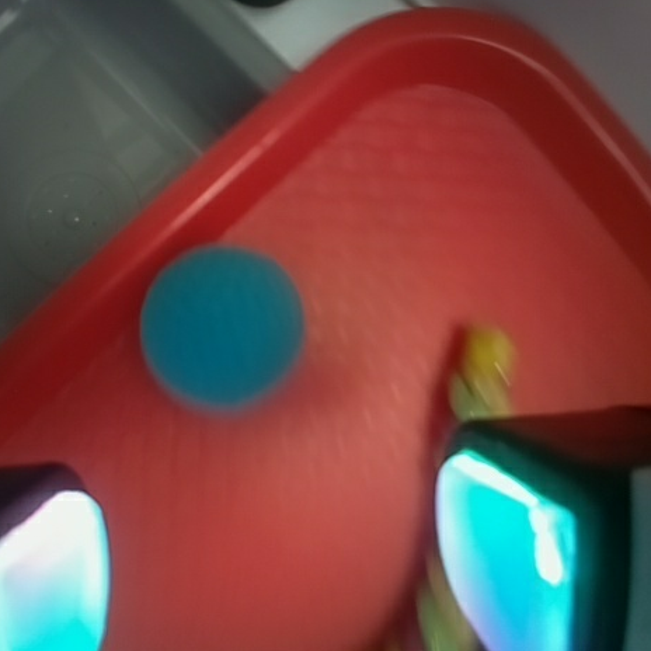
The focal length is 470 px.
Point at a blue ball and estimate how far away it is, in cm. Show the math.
Pixel: (222, 327)
Edges: (141, 328), (303, 328)
Size in the image = 303 - 141 = 162 px
Physical size ~ 3.8 cm
Depth = focal length * physical size / size in the image = 470 * 3.8 / 162 = 11.0 cm
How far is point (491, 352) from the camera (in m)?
0.132
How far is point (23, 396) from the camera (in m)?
0.122
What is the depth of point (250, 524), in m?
0.134
